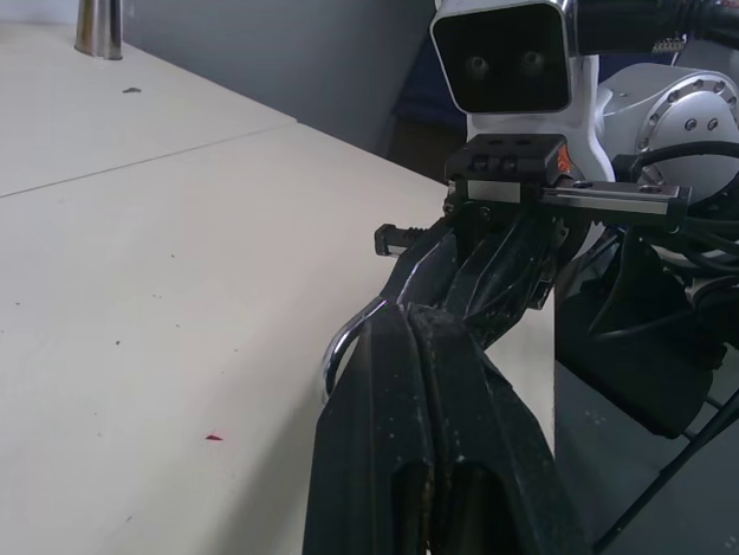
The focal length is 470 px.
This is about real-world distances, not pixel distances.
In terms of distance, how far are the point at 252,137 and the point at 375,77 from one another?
0.401m

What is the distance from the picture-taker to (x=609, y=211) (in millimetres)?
139

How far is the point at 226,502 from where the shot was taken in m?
0.180

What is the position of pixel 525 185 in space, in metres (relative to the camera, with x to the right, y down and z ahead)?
(0.049, -0.029, 0.145)

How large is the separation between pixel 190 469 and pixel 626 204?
0.185 m

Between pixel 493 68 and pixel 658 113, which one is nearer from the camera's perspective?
pixel 493 68

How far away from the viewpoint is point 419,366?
0.072 m

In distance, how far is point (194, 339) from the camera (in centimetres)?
24.4

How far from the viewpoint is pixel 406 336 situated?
0.079 metres

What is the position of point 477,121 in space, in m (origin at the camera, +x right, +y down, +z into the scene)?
(0.038, -0.055, 0.163)

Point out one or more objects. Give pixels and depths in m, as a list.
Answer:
- silvery shackle (335, 343): 0.119 m

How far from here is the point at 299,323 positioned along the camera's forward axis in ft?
0.930

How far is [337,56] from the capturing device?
2.777ft

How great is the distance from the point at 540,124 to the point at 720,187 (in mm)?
137

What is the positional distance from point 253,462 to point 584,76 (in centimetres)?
19.1

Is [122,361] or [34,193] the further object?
[34,193]

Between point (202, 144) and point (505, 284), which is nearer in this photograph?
point (505, 284)

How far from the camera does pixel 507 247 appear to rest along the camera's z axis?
0.133m
